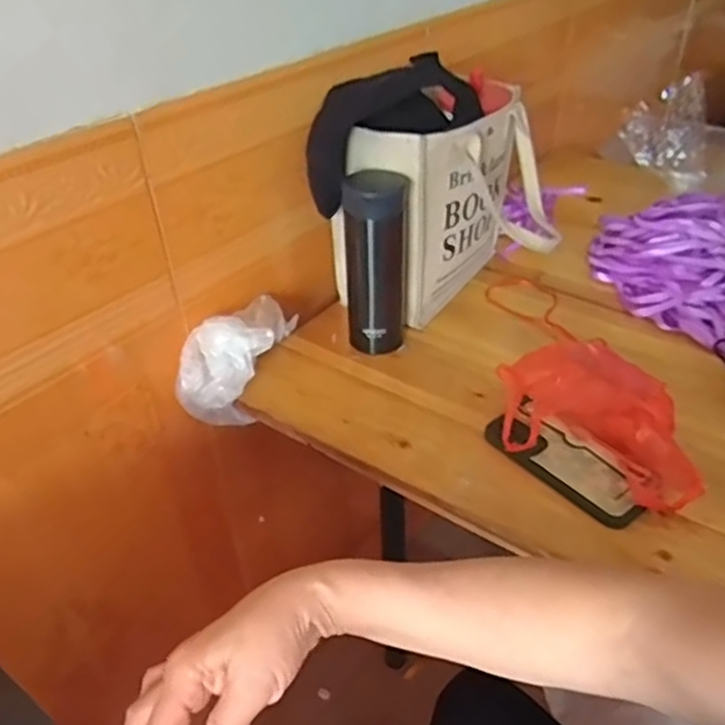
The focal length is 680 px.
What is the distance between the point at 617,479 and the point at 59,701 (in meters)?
0.650

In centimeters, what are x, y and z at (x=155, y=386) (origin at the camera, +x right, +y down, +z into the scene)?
(-21.9, 2.7, 74.1)

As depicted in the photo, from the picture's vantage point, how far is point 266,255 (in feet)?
2.893

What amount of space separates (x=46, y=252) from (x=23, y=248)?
0.061 ft

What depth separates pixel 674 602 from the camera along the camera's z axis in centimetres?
36.8

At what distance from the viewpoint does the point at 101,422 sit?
687mm

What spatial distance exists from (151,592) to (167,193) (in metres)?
0.483

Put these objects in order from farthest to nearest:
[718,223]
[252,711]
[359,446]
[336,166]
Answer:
[718,223] > [336,166] > [359,446] > [252,711]

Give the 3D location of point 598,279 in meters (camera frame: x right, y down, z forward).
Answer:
(0.315, -0.110, 0.907)

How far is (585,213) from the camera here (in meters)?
1.084

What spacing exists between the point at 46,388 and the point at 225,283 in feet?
1.050

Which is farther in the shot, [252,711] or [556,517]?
[556,517]

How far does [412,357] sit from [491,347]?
0.092 meters

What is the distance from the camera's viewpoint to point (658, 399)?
656mm

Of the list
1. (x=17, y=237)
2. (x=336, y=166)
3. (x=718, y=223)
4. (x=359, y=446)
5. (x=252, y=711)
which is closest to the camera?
(x=252, y=711)

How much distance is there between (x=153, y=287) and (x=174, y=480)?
24.6 cm

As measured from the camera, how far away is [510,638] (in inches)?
15.52

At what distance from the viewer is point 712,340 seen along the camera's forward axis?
0.778 metres

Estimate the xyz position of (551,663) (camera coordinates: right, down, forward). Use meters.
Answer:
(0.116, 0.184, 0.397)

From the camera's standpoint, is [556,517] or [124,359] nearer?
[556,517]

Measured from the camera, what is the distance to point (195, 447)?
80.6 cm

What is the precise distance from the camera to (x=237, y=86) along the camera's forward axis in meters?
0.687

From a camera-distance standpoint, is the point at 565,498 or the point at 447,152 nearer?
the point at 565,498
